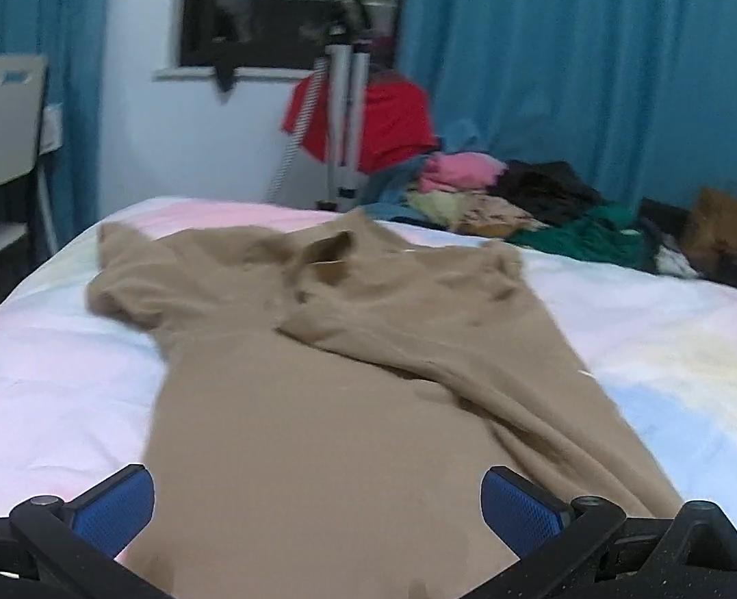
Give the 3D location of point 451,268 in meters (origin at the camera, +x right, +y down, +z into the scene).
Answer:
(0.081, -0.031, 0.496)

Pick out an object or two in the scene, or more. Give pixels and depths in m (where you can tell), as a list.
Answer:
- tan T-shirt [315, 391]: 0.323 m
- tripod [345, 124]

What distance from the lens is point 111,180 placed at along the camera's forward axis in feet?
5.629

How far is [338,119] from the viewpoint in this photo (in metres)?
1.130

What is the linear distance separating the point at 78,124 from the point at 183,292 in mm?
1590

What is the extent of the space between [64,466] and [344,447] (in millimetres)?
158

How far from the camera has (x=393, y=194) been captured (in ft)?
5.002

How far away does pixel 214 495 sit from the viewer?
234 millimetres

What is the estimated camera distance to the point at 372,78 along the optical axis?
1313 mm

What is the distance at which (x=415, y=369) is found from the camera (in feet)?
1.143

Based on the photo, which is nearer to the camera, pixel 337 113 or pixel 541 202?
pixel 337 113

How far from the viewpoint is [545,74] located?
1.596m

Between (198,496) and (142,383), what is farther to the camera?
(142,383)

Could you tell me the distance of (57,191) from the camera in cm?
161.6

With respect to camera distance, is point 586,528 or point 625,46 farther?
point 625,46

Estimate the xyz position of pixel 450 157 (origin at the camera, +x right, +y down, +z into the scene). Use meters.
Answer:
(0.250, -0.428, 1.494)

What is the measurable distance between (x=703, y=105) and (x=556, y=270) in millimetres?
1625

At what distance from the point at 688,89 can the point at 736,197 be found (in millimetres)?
531
